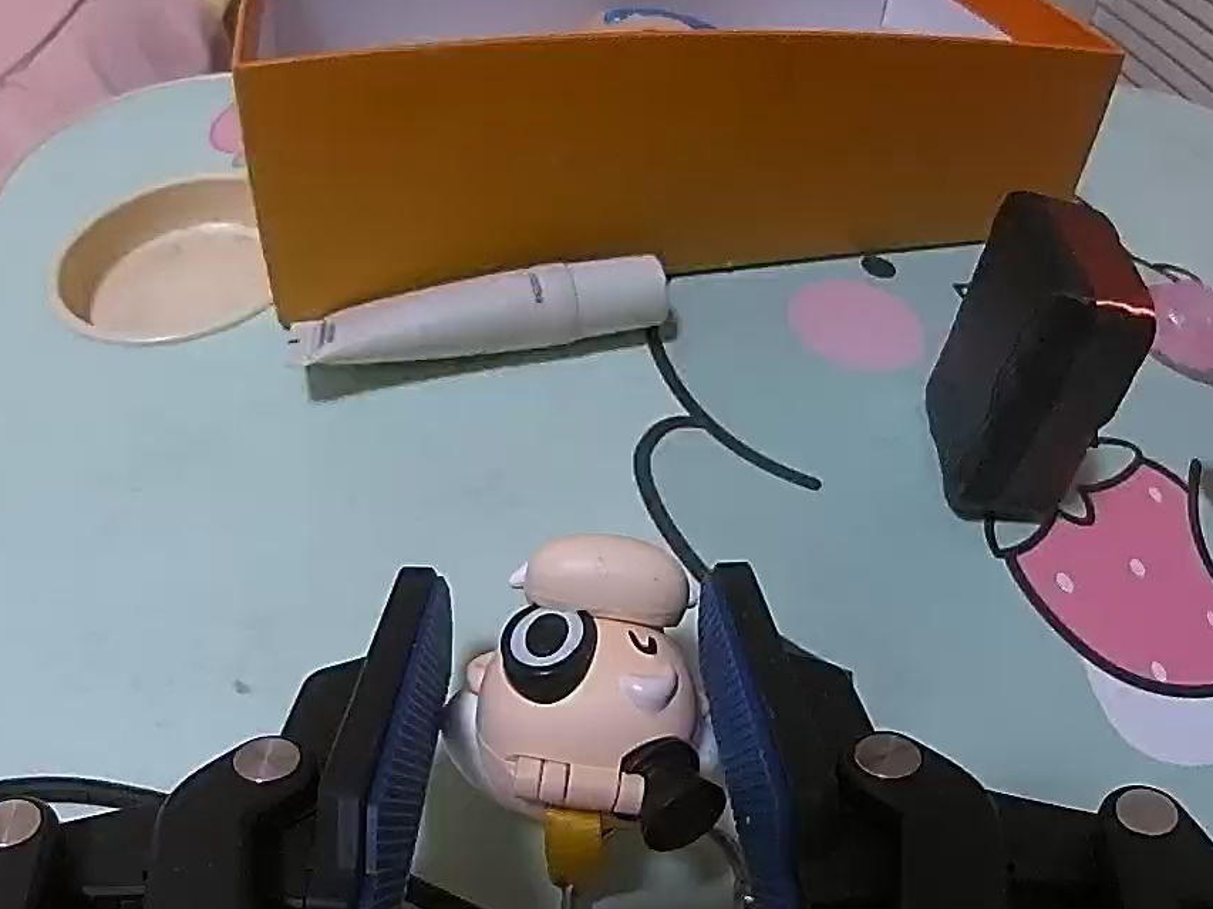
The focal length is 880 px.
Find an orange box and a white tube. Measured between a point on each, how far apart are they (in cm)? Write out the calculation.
Orange box: at (659, 151), depth ≈ 19.1 cm
White tube: at (482, 313), depth ≈ 18.5 cm
Difference across the image ≈ 5.3 cm
Depth difference = 19.1 - 18.5 = 0.6 cm
Distance = sqrt(difference across the image^2 + depth difference^2) = sqrt(5.3^2 + 0.6^2) = 5.3 cm
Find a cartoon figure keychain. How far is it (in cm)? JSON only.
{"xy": [593, 706], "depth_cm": 9.5}
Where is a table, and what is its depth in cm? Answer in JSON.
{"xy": [120, 509], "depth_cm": 15.8}
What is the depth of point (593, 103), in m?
0.177
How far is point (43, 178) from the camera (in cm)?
24.8
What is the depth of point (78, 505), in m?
0.157
